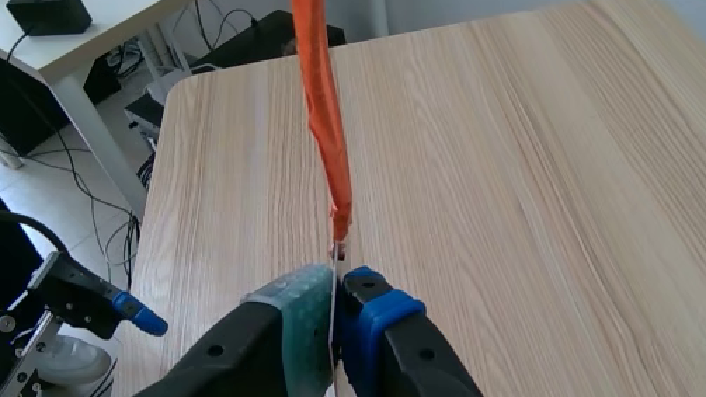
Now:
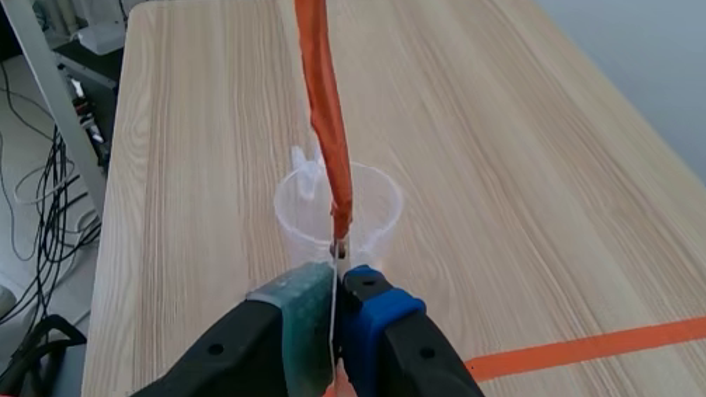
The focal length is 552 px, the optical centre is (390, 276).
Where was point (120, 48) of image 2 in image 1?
hidden
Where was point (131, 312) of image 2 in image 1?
out of view
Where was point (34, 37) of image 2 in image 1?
[86, 118]
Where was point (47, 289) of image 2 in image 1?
hidden
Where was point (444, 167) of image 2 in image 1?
[547, 311]
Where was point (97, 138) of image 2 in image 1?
hidden
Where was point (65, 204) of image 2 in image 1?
hidden
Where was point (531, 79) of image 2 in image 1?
[671, 142]
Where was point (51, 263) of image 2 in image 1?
hidden
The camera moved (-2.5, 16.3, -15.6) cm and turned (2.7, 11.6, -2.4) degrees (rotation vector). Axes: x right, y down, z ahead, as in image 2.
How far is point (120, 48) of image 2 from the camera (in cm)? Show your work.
Match in image 1: hidden, so can't triangulate
Estimated depth: about 120.1 cm
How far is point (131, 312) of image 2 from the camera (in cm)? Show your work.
Match in image 1: out of view, so can't triangulate
Estimated depth: about 44.1 cm
